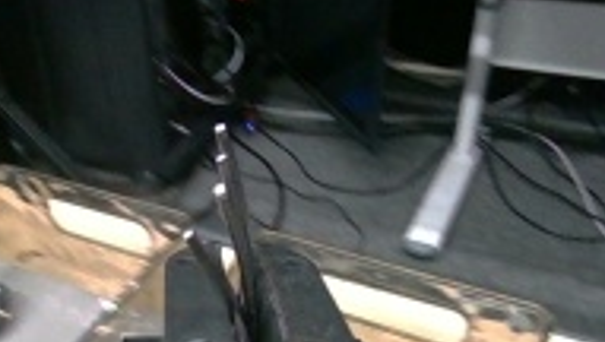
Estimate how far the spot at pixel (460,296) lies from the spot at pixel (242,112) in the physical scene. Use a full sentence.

The estimated distance from the spot at pixel (460,296) to the spot at pixel (242,112) is 1.51 meters.

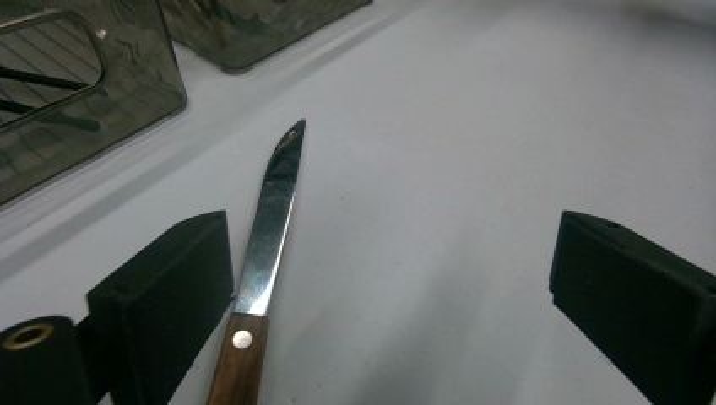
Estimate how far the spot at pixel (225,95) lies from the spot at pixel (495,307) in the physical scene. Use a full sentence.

The estimated distance from the spot at pixel (225,95) to the spot at pixel (495,307) is 0.17 meters.

